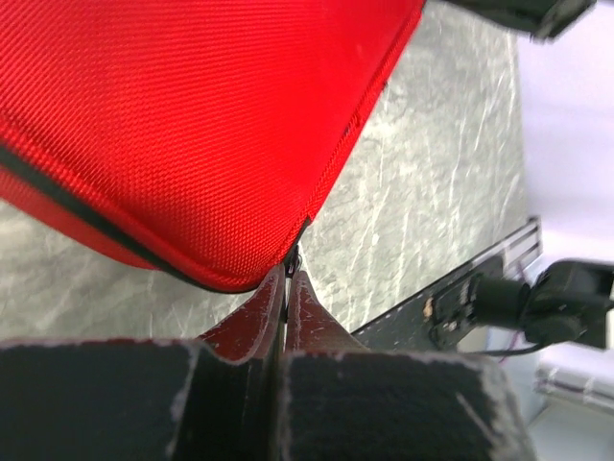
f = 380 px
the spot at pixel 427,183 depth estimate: 409 mm
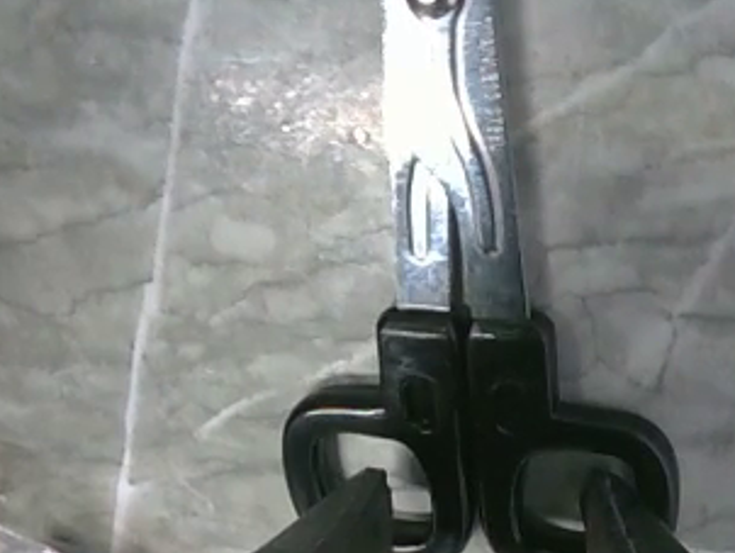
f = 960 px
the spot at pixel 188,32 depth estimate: 135 mm
